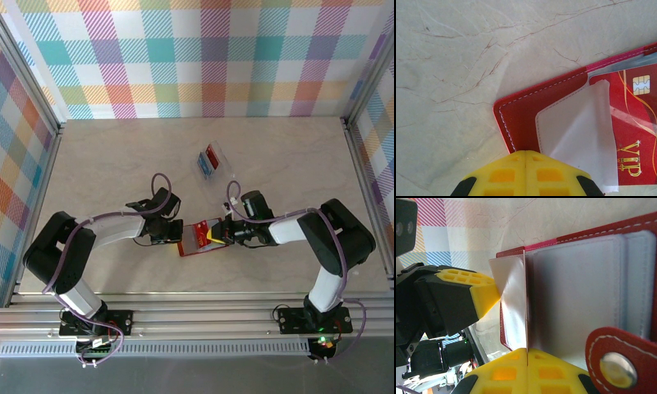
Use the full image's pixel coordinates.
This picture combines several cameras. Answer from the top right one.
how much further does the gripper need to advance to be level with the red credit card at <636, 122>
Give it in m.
Still 0.015 m.

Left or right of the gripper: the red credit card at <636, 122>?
Should be right.

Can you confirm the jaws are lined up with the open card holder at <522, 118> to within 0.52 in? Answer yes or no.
no

